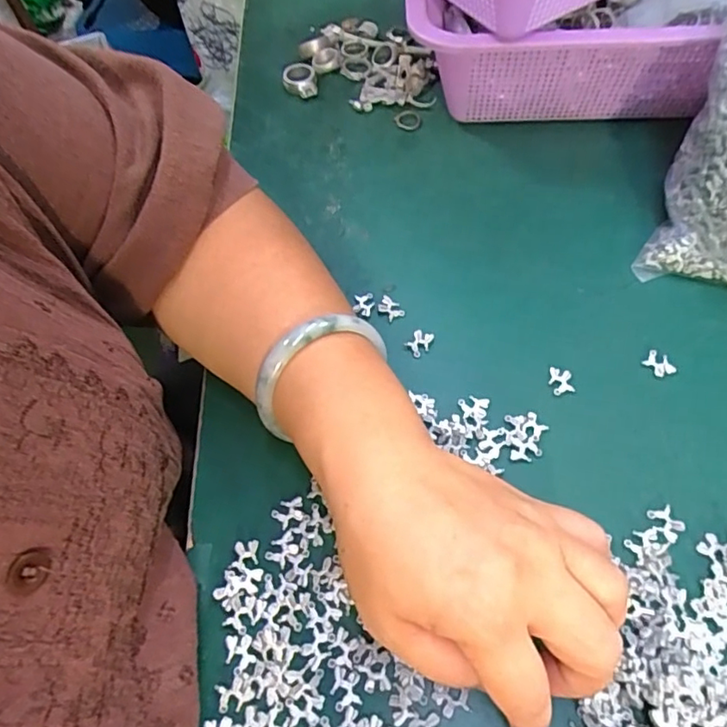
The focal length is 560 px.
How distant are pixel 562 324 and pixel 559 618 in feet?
0.578

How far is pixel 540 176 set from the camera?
0.386m

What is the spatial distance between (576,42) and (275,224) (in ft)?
0.691

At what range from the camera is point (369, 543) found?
0.206 m

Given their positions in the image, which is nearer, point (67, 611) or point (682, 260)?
point (67, 611)

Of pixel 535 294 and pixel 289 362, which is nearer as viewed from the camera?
pixel 289 362

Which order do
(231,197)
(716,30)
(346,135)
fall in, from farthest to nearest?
(346,135), (716,30), (231,197)

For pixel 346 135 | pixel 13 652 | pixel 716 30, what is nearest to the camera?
pixel 13 652

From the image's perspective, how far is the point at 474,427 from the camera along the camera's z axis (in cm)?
29.1

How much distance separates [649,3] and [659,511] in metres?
0.379

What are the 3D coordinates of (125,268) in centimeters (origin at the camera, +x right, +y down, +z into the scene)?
(-11.3, -4.5, 26.7)

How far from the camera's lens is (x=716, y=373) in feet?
0.980

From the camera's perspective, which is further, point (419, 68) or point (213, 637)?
point (419, 68)

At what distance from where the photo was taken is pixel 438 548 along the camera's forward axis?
0.647 ft

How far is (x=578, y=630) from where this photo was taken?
19.2 centimetres

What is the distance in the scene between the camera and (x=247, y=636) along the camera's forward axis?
0.820 ft

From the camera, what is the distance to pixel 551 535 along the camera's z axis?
206 millimetres

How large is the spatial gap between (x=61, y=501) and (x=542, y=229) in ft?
1.000

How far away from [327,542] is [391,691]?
6.8 cm

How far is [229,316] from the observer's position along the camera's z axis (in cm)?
26.4

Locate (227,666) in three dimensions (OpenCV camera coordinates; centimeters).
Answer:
(-5.9, 13.2, 24.5)

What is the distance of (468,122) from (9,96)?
0.297 m

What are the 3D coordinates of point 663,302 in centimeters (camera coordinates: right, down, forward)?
(17.6, -3.6, 32.3)
